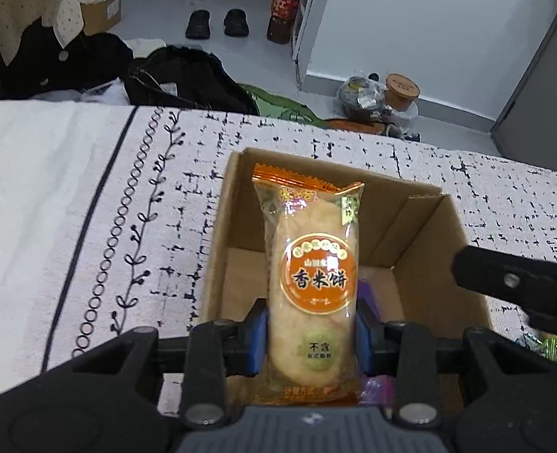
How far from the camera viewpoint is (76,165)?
32.3 centimetres

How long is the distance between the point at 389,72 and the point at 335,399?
1.412 meters

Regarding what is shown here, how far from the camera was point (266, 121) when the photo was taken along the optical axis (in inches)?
16.03

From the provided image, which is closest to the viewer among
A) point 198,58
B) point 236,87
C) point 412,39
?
point 198,58

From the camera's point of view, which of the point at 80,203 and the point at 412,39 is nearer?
the point at 80,203

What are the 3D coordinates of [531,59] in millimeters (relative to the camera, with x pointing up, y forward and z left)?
(722, 1166, -1069)

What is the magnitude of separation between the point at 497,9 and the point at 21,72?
1.673m

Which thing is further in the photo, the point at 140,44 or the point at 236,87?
the point at 140,44

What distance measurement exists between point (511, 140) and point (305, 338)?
1.627 meters

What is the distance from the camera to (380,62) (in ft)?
4.159

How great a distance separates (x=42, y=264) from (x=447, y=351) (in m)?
0.293

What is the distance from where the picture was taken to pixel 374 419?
0.058 m

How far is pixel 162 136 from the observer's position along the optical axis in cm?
36.6

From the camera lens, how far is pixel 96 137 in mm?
350

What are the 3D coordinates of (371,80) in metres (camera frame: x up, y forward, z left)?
(0.528, 1.214, -0.327)

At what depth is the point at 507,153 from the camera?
4.463 feet

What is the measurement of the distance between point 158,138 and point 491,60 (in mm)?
1429

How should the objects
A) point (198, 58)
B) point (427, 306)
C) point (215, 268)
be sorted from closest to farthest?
point (215, 268) → point (427, 306) → point (198, 58)

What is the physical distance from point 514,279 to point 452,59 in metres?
1.452

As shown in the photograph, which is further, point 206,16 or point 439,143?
point 206,16

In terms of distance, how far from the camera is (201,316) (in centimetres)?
14.8

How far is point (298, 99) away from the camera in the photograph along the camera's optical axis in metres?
1.310

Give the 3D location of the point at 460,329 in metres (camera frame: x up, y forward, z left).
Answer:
(-0.064, 0.199, -0.111)
